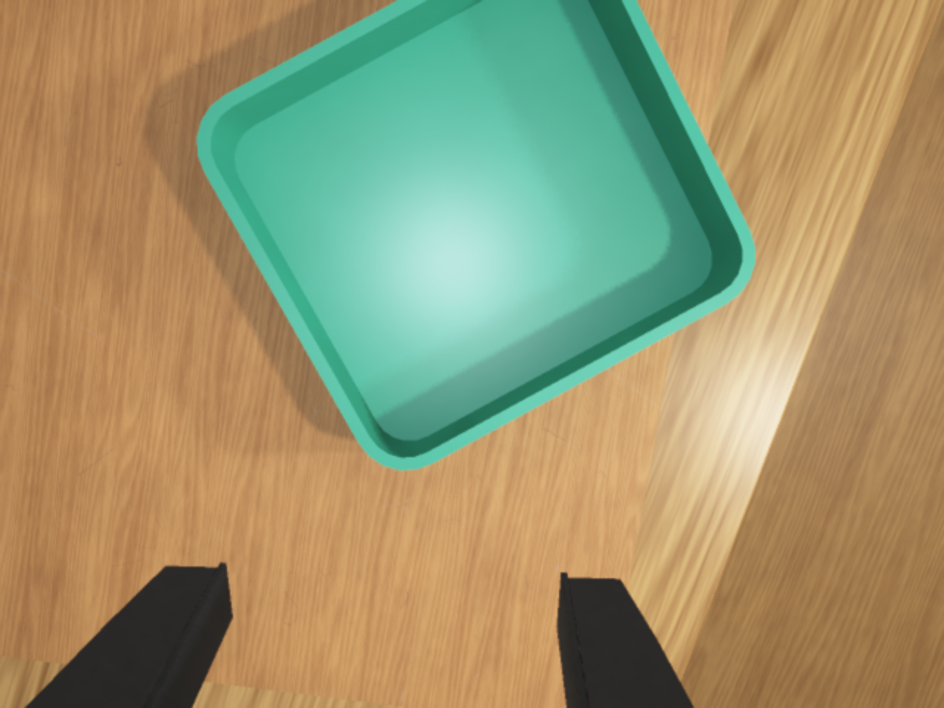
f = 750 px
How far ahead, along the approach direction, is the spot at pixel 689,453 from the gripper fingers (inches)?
11.9 in

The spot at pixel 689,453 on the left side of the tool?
no

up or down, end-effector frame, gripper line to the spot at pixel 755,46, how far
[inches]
2.7 in up

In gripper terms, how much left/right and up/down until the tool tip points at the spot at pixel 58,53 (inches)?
8.4 in to the left, then 2.6 in up

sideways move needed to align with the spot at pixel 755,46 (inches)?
6.3 in to the right

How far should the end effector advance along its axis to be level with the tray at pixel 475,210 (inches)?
13.0 in

